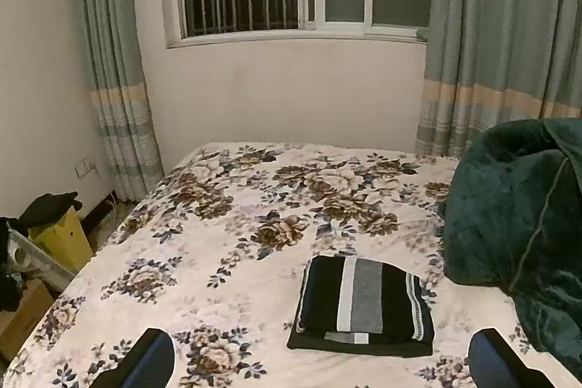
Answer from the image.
Prompt: Before I do anything, I need to know how wide the striped garment at <357, 304> is. (in cm) Digits only.
Response: 28.7

Prompt: At what distance from the camera does the striped garment at <357, 304> appear? (in cm) Digits only.
Response: 75.9

Prompt: For the log: distance between the dark green cloth at <562, 214> and the striped garment at <357, 304>? (in cm) Digits only.
Response: 57.6

